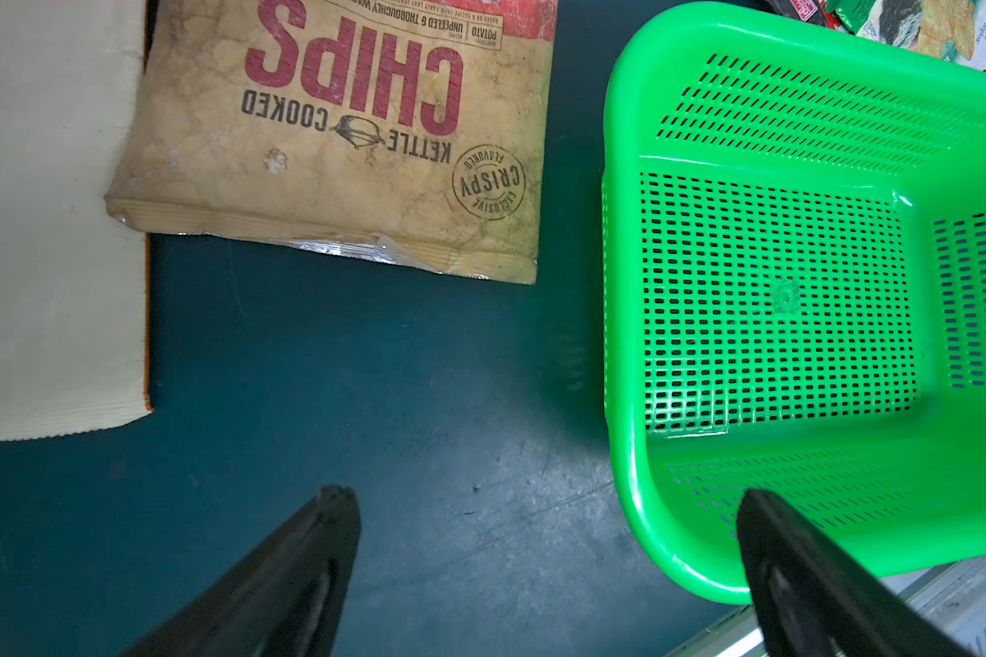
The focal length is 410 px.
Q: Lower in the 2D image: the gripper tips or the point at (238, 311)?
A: The gripper tips are lower in the 2D image.
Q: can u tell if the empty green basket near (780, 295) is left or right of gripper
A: Right.
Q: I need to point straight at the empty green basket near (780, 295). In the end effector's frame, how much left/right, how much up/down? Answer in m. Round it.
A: Move 0.17 meters to the right and 0.05 meters down.
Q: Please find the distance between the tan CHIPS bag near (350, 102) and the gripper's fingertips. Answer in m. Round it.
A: It measures 0.22 meters.
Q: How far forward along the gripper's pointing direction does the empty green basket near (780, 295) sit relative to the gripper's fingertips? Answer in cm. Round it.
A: Approx. 20 centimeters.
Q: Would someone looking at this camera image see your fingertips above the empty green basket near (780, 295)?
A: No.
